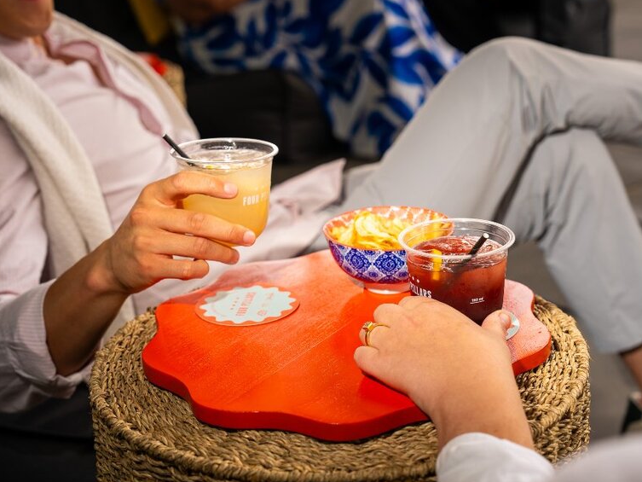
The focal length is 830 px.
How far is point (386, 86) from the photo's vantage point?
2.62m

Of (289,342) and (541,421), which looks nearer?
(541,421)

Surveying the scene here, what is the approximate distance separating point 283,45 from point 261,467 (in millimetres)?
2105

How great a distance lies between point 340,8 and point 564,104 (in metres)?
1.35

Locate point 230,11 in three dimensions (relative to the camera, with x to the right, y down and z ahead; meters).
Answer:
(-0.30, -0.76, 2.74)

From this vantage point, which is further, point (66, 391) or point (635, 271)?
point (635, 271)

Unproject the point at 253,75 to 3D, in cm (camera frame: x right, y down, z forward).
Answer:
(-21, -51, 257)

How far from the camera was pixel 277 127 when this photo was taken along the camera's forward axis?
252cm

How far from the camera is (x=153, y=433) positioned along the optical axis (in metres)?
0.86

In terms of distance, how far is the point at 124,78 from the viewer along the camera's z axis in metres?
1.73

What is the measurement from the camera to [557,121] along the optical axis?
4.81 feet

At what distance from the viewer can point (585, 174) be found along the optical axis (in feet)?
4.86

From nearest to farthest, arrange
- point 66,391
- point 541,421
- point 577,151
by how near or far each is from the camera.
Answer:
point 541,421
point 66,391
point 577,151

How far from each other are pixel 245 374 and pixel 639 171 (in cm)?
279

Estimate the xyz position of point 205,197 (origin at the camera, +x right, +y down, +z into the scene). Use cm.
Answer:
(-14, -5, 103)

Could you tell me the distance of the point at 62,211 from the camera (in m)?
1.34

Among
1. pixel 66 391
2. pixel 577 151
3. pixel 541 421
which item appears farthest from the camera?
pixel 577 151

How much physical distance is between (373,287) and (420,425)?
0.90 feet

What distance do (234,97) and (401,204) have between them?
1249 millimetres

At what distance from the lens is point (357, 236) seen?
1111 millimetres

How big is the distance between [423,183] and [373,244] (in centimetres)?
37

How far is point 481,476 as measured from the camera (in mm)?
670

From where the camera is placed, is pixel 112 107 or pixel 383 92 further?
pixel 383 92
